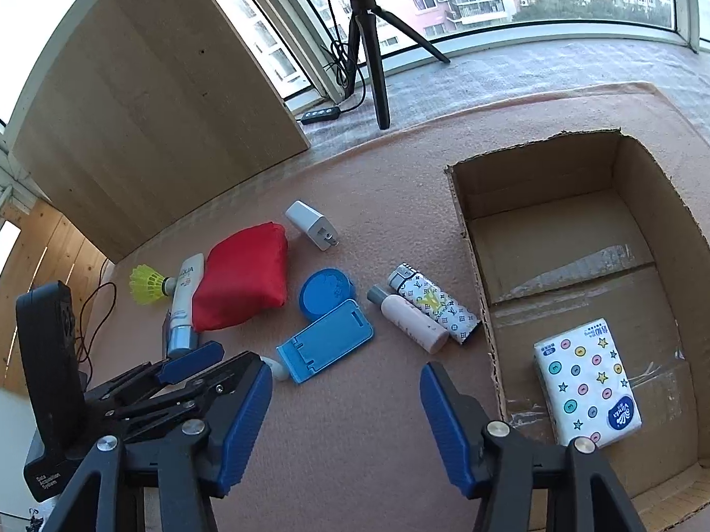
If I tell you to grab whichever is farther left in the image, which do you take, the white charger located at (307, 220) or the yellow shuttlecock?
the yellow shuttlecock
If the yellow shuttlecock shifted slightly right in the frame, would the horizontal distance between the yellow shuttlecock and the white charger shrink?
yes
